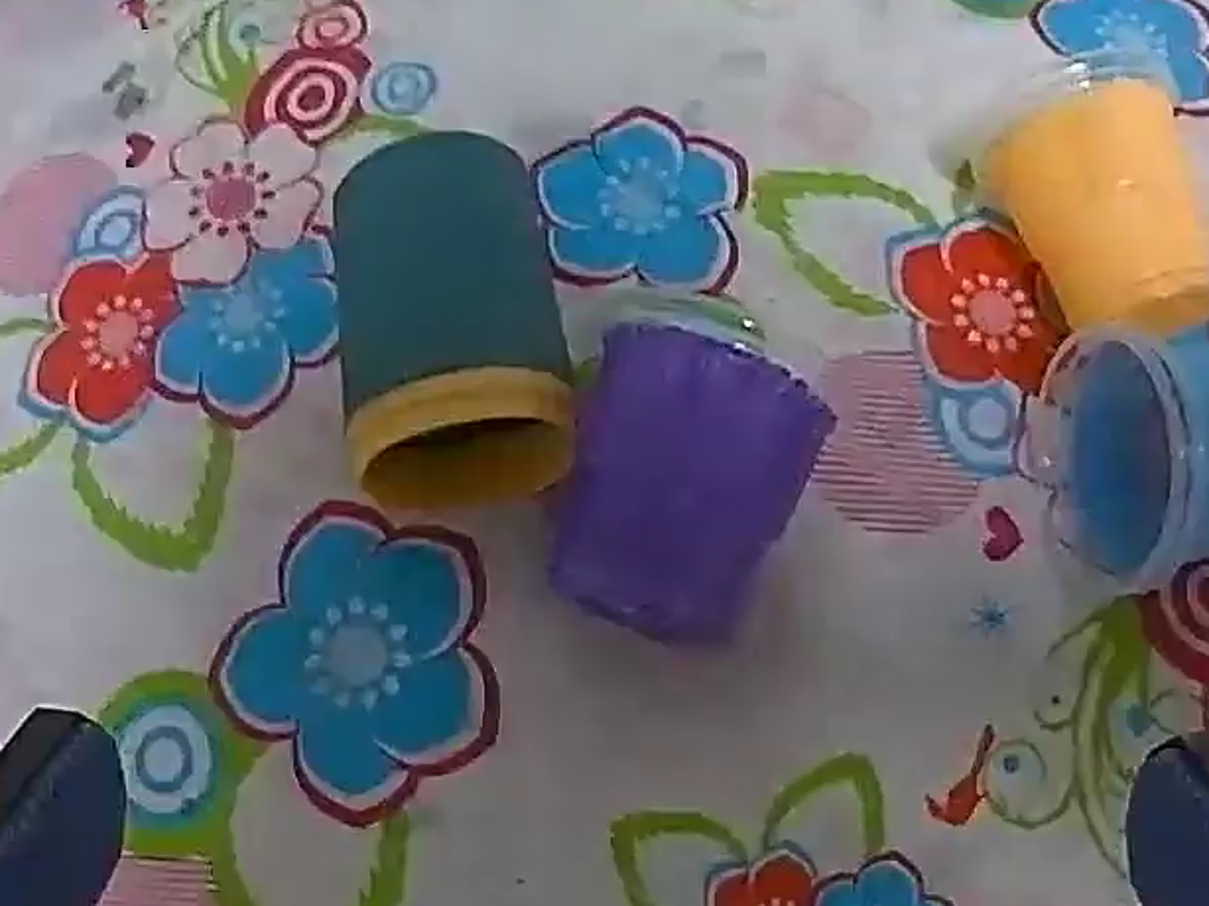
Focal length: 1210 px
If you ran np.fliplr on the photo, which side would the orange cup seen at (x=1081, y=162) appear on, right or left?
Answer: left
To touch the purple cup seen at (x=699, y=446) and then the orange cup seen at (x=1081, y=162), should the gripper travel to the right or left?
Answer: right
